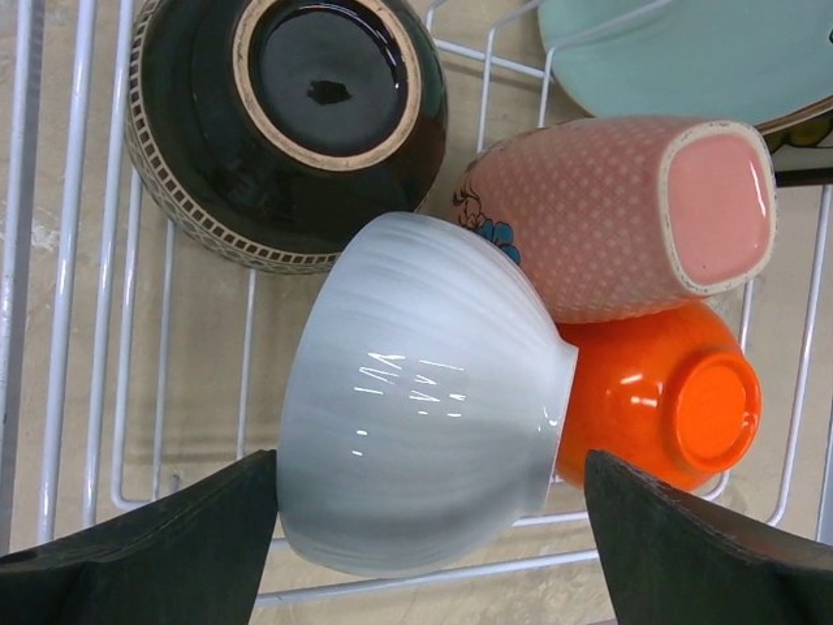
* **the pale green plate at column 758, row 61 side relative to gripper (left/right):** Right
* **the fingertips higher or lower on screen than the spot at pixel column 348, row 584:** Higher
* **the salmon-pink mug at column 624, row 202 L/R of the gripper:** Right
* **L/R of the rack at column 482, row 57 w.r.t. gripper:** Right
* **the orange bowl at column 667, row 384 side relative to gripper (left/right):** Right
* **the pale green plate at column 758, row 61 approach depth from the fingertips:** 0.117 meters
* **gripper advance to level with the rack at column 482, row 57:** 0.177 meters
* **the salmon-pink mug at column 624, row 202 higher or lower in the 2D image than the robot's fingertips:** Higher
